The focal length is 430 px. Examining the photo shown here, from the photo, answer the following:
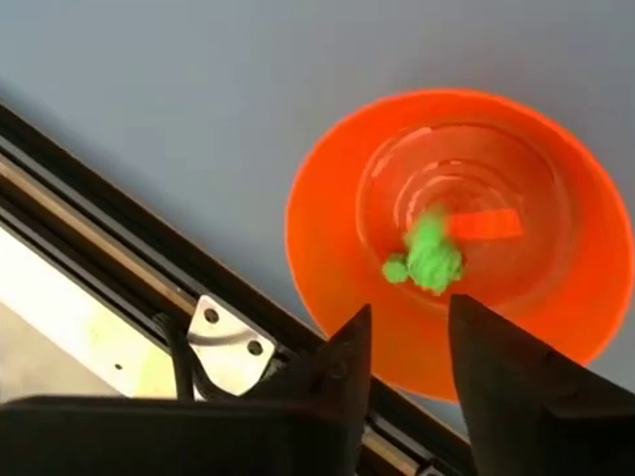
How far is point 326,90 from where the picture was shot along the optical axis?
0.18 metres

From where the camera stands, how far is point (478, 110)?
0.14 meters

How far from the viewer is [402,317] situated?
0.631 ft

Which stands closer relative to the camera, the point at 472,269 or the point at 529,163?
the point at 529,163

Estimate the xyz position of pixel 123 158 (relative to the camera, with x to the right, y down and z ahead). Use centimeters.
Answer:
(-10.6, -4.4, 24.8)

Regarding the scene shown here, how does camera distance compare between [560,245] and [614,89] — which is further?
[560,245]

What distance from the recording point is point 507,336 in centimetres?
7.6

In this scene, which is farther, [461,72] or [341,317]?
[341,317]

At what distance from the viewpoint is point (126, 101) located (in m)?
0.23

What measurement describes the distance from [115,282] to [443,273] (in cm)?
20.0

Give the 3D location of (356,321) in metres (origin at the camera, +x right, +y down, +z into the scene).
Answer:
(0.008, 0.018, 0.090)

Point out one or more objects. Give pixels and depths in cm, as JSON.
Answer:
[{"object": "green trinket", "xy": [426, 258], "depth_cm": 17.8}, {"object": "orange bowl", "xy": [595, 251], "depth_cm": 13.9}]

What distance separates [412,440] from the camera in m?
0.22

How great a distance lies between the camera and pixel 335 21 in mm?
169

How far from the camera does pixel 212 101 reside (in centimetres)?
20.8

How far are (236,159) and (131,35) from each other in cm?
7.5

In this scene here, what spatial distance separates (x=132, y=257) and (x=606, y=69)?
0.24m

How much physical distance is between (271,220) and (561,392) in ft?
0.58
